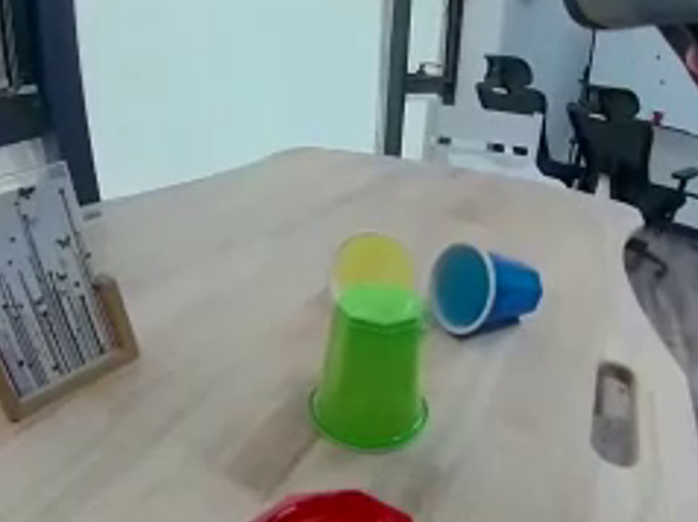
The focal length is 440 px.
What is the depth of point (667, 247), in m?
2.714
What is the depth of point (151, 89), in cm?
95.6
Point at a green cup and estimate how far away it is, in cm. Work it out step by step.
Location: (370, 406)
Edge pixels: (324, 368), (417, 368)
Size in pixels = 417 - 324 = 93 px
True size: about 5.0 cm
Distance = focal length * true size / size in pixels = 440 * 5.0 / 93 = 23.7 cm
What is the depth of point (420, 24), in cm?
209.9
